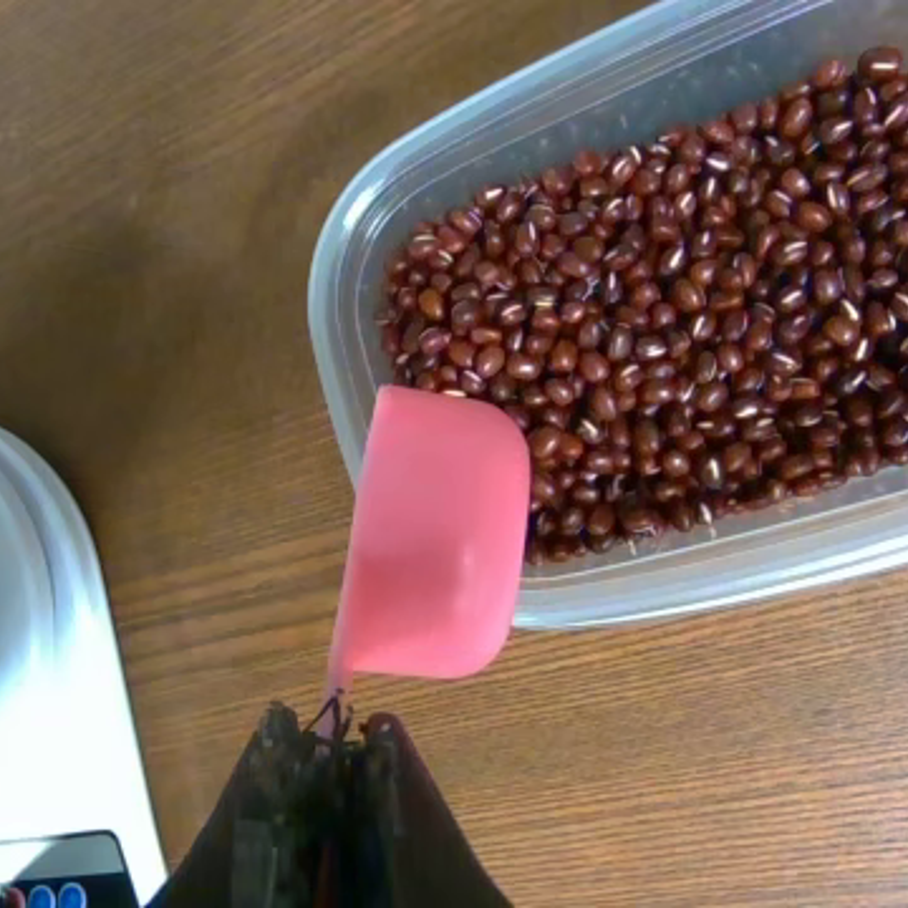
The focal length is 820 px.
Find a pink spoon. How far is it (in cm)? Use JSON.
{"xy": [440, 505], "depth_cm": 10.8}
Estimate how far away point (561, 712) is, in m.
0.241
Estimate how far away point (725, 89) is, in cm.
18.4
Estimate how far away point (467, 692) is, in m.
0.252
